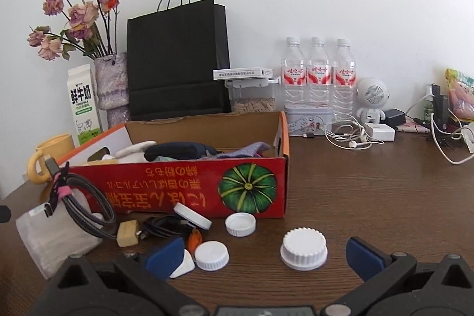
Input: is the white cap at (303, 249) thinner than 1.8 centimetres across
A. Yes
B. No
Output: B.
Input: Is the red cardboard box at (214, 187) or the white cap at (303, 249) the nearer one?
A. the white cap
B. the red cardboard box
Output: A.
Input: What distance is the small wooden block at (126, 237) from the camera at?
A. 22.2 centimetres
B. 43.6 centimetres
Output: A.
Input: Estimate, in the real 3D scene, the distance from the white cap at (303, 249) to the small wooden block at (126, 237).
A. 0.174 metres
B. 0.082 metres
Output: A.
